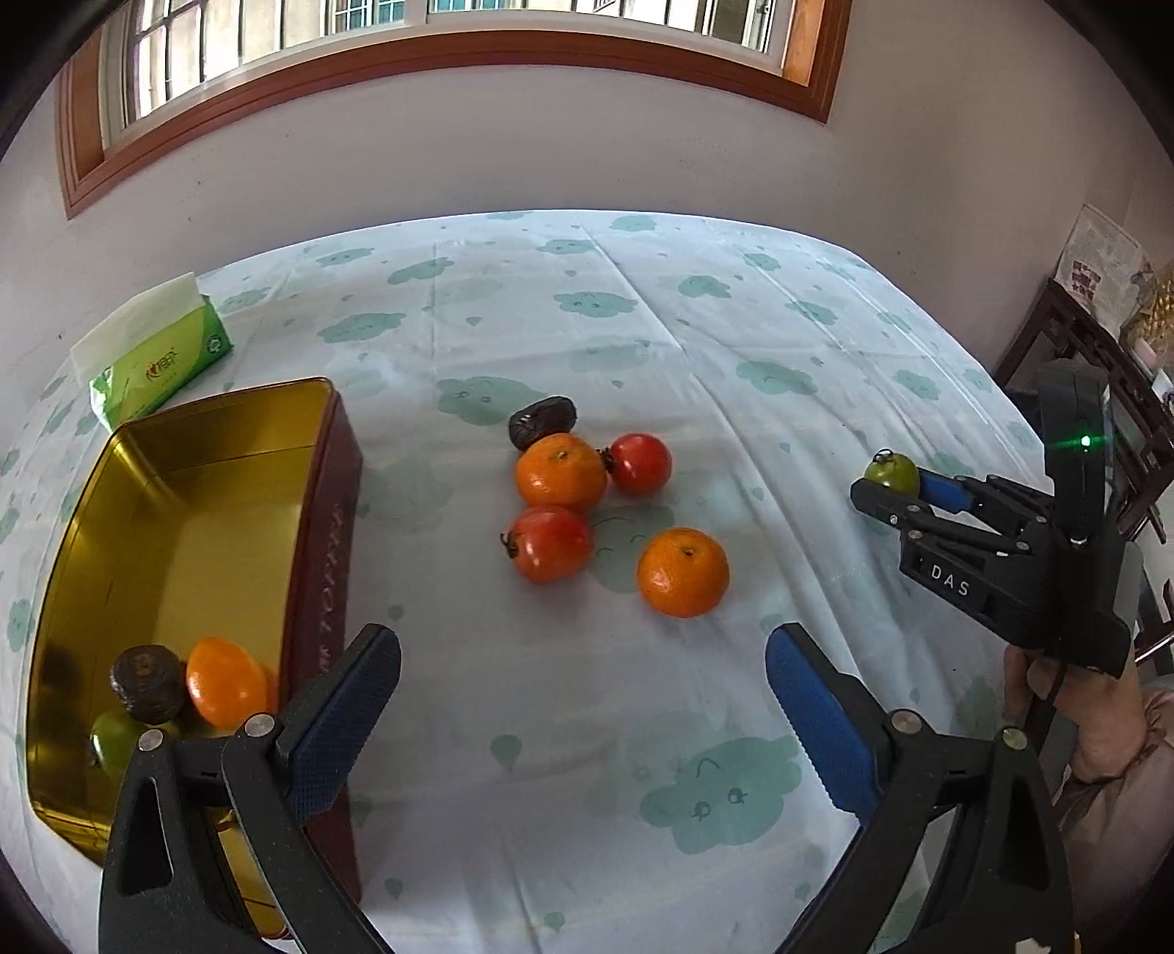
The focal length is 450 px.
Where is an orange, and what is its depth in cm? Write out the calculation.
Position in the image: (682, 571)
Opposite edges: (663, 613), (703, 533)
Apparent span = sqrt((703 - 663)^2 + (613 - 533)^2) = 89 px
Actual span: about 3.6 cm
Distance = focal length * actual span / apparent span = 450 * 3.6 / 89 = 18.2 cm
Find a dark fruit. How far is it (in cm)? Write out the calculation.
Position in the image: (552, 415)
Opposite edges: (509, 435), (575, 407)
Apparent span = sqrt((575 - 509)^2 + (435 - 407)^2) = 72 px
Actual span: about 3.5 cm
Distance = focal length * actual span / apparent span = 450 * 3.5 / 72 = 21.9 cm
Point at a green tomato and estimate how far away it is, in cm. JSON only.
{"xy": [890, 468], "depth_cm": 20.5}
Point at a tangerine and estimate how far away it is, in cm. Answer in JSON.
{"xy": [230, 687], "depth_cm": 11.9}
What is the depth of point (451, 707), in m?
0.16
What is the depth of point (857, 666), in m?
0.17
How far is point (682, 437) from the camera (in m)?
0.26
